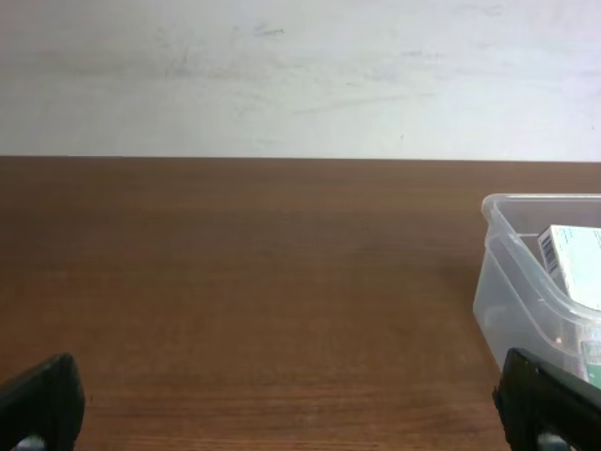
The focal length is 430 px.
- What is the depth gap between the gripper fingertips and the container at (525,312), along the approach direction only? (Unit: inches) Reply in plain English.
- I'd say 5.3 inches.
- Lateral offset, tool tip to the container at (525,312)? (Unit: inches) Reply in plain English.
- Just about 5.4 inches right.
